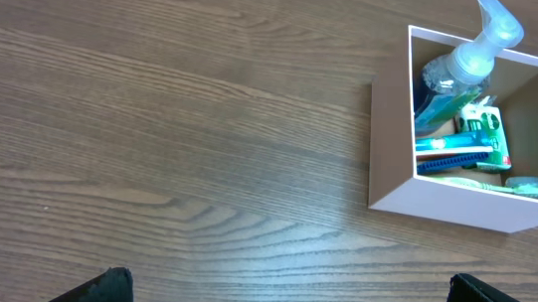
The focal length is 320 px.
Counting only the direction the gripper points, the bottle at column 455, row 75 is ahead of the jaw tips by 26.4 centimeters.
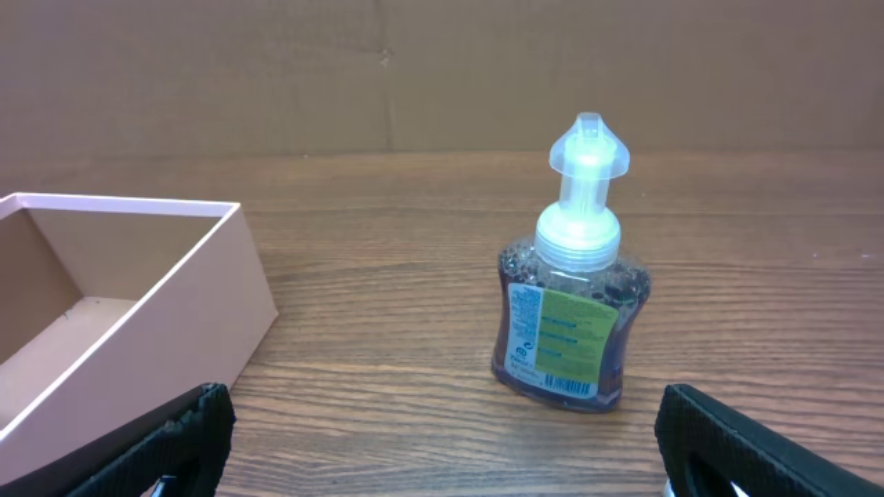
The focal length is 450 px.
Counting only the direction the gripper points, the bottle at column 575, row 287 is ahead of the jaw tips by 12.8 centimeters.
